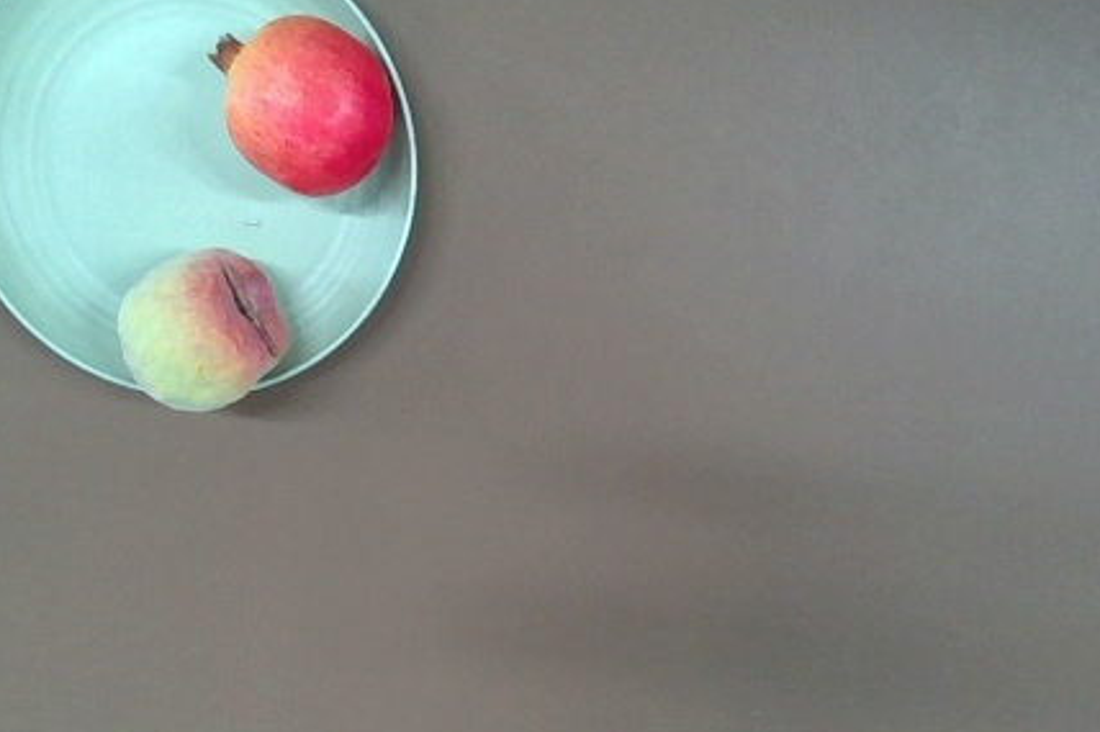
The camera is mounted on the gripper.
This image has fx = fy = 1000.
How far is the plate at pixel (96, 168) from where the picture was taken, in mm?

495 millimeters

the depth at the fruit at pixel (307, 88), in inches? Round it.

17 inches

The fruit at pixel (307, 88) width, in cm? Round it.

7 centimeters

